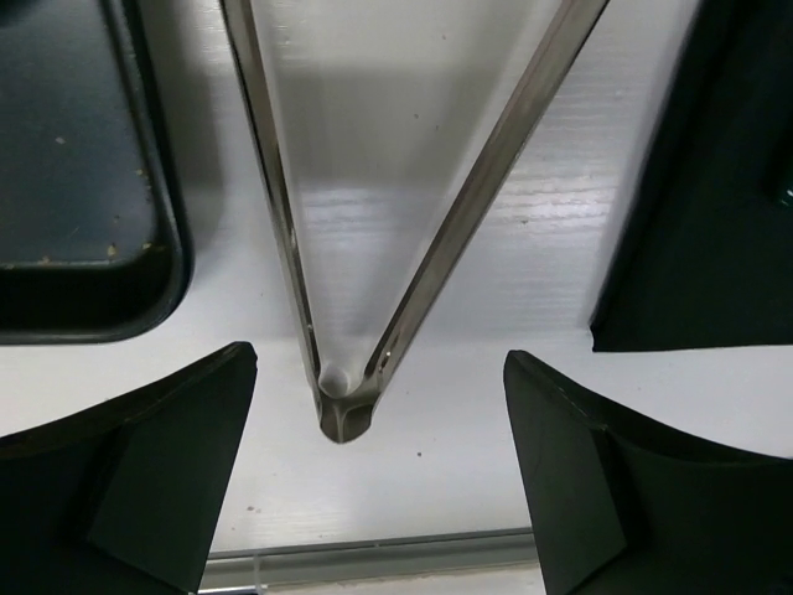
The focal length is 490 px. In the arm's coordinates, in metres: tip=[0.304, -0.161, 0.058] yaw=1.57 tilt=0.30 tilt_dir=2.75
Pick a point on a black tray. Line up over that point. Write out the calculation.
Black tray: at (94, 259)
Where the gripper would land: (368, 283)
Offset right in the picture: about -0.094 m
Offset up in the picture: about 0.016 m
Picture right, in the arm's axes = (cos(yaw), sin(yaw)) = (cos(1.57), sin(1.57)) = (0.001, 1.000)
Picture up, in the arm's axes = (-sin(yaw), cos(yaw)) = (-1.000, 0.001)
Move = offset right * picture right + offset up * picture up = -0.094 * (0.001, 1.000) + 0.016 * (-1.000, 0.001) = (-0.016, -0.094) m
Target = tip + move = (0.304, -0.161) + (-0.016, -0.094) = (0.288, -0.255) m
Length of the move = sqrt((-0.016)^2 + (-0.094)^2) = 0.095 m
Lined up before moving (within 0.02 m)? 0.095 >= 0.02, so no
